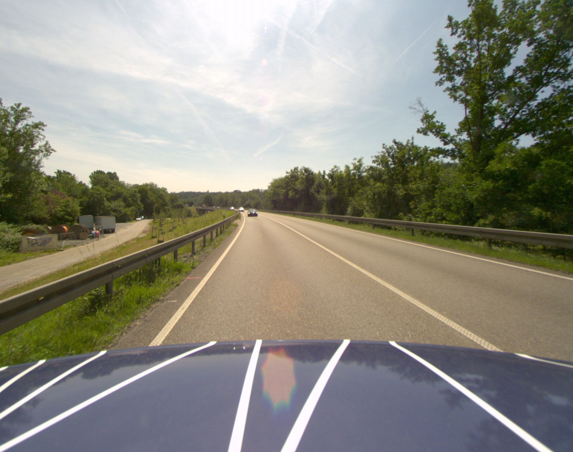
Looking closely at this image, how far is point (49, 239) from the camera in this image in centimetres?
2638

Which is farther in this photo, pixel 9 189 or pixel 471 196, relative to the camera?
pixel 9 189

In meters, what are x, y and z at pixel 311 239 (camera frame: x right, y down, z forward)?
(1.12, 0.66, 13.01)

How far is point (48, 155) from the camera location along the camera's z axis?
34.6m

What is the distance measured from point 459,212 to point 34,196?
189 feet

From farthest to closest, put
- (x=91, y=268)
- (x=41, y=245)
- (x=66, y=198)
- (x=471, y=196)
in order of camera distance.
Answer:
(x=66, y=198)
(x=41, y=245)
(x=91, y=268)
(x=471, y=196)

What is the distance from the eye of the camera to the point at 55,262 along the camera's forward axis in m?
21.1

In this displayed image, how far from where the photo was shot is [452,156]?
14.9 m

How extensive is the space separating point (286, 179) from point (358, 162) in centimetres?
3110

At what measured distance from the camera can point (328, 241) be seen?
12.5 metres

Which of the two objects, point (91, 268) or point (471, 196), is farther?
point (91, 268)

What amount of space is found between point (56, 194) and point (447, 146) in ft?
215

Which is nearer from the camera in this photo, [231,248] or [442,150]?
[231,248]

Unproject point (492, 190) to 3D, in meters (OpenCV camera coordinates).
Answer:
(8.21, -1.48, 11.34)

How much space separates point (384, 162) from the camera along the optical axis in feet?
71.1

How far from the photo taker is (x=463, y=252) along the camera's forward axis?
931 centimetres

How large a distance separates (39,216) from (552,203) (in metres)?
52.9

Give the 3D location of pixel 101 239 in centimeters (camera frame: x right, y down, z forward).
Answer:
(-2917, 211, 3805)

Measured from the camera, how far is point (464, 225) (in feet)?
42.2

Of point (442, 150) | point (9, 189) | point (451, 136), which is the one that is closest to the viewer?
point (451, 136)

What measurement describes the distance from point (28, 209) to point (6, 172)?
20.2 ft

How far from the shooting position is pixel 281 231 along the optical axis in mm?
18024

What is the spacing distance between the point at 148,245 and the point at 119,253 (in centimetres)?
540
